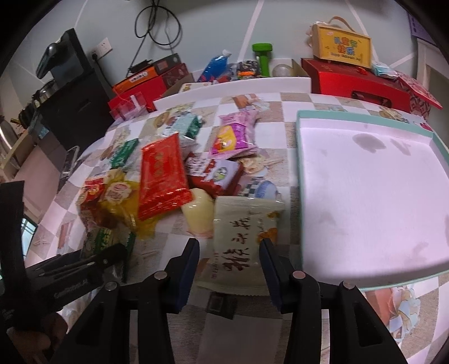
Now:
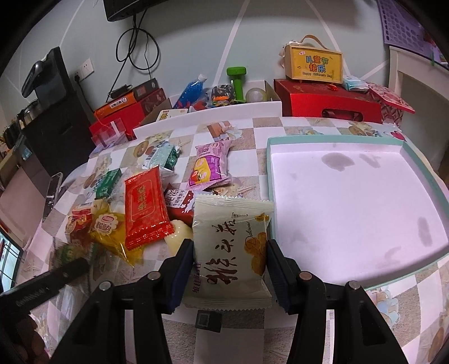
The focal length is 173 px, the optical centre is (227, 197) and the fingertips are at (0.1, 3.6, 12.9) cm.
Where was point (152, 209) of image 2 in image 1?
[170, 176]
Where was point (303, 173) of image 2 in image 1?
[334, 151]
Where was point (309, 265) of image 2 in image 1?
[335, 251]
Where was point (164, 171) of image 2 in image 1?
[185, 140]
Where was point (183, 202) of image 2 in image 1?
[204, 170]
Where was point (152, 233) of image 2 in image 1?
[168, 201]
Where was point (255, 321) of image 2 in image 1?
[272, 309]
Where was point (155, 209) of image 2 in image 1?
[173, 175]
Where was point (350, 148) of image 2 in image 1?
[381, 132]
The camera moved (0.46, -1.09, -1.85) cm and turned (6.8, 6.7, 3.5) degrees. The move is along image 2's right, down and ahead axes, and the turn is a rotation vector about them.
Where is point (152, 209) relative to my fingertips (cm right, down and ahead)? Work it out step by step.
In image 1: (170, 176)
Lens distortion: small
Without the rotation = (170, 176) rotated by (-6.8, -6.7, -3.5) degrees = (146, 200)
Parallax in y = 200 − 209 = -9 px, too small to triangulate
Estimated depth ≈ 17.2 cm
Right of the camera ≈ -8.0 cm
Down from the camera ≈ 1.2 cm
From the fingertips = (right, down, depth) − fingertips = (-8.0, 1.2, 17.2) − (0.1, 3.6, 12.9) = (-8.1, -2.4, 4.3) cm
Between the fingers? no
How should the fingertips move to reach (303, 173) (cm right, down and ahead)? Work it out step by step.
In image 1: (334, 151)
Lens distortion: too large to triangulate
Estimated depth ≈ 22.4 cm
Right of the camera ≈ 10.7 cm
Down from the camera ≈ -3.4 cm
From the fingertips = (right, down, depth) − fingertips = (10.7, -3.4, 22.4) − (0.1, 3.6, 12.9) = (10.6, -7.0, 9.5) cm
Between the fingers? no
